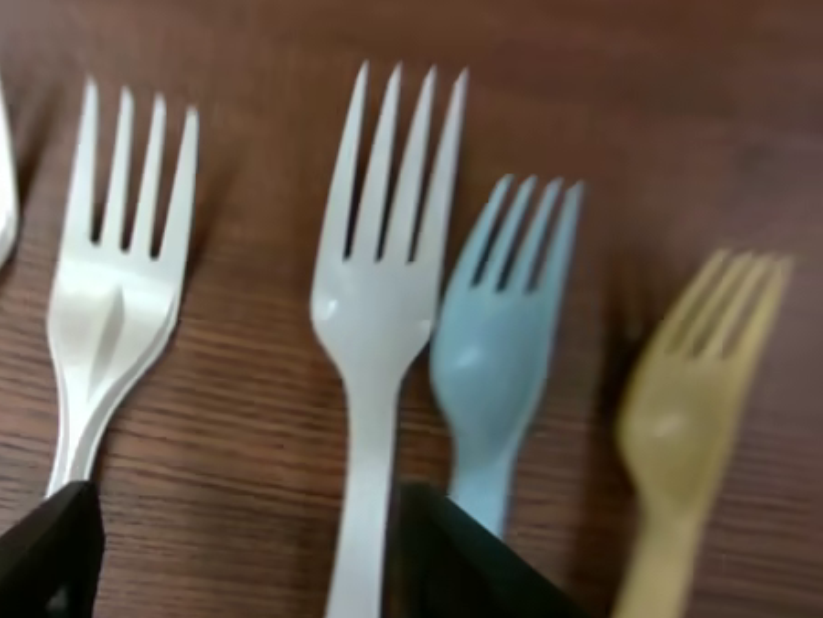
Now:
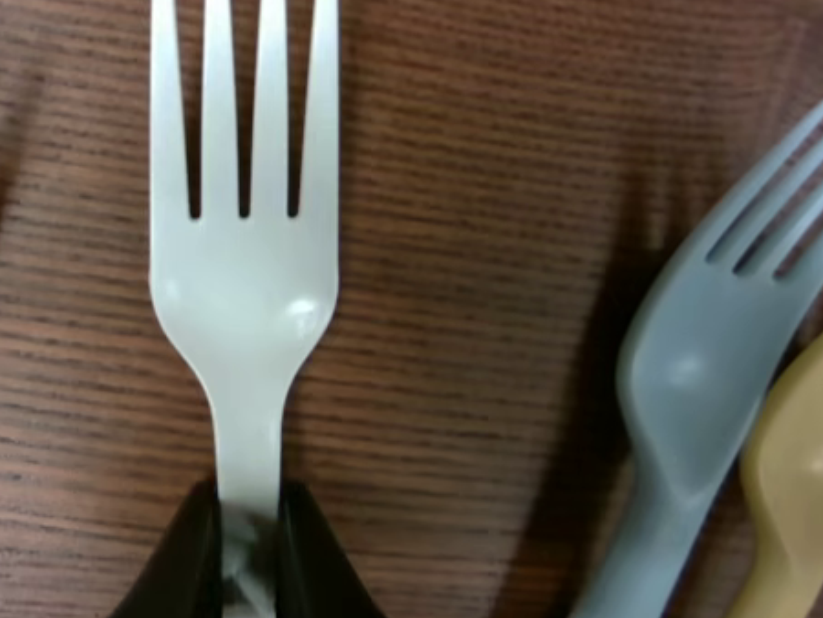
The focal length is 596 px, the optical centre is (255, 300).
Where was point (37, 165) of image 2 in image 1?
[226, 227]
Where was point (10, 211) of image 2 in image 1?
[205, 256]
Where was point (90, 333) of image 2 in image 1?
[250, 341]
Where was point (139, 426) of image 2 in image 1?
[278, 410]
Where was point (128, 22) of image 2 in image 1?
[294, 138]
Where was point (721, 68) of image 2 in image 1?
[679, 180]
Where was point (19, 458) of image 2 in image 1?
[191, 430]
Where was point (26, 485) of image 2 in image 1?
[194, 450]
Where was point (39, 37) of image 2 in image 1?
[236, 144]
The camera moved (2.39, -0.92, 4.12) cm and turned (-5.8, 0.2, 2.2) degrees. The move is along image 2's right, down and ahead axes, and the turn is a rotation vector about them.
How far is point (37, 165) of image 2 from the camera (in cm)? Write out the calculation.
Same point in image 1: (226, 227)
Lens distortion: small
With the camera's turn undone = (226, 227) rotated by (5.8, -0.2, -2.2) degrees = (219, 166)
Shift in x = 219 - 37 = 182 px
Pixels from centre = 219 - 255 = -36 px
Depth = (focal length · move right - pixels from centre · move ahead) / shift = (596 · 2.39 - (-36) · 4.12) / 182 = (1424.44 - (-148.32)) / 182 = 1572.76 / 182 = 8.6 cm
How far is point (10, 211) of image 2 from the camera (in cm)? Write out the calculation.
Same point in image 1: (205, 256)
Lens distortion: small
With the camera's turn undone = (205, 256) rotated by (5.8, -0.2, -2.2) degrees = (199, 197)
Shift in x = 199 - 10 = 189 px
Pixels from centre = 199 - 255 = -56 px
Depth = (focal length · move right - pixels from centre · move ahead) / shift = (596 · 2.39 - (-56) · 4.12) / 189 = (1424.44 - (-230.72)) / 189 = 1655.16 / 189 = 8.8 cm
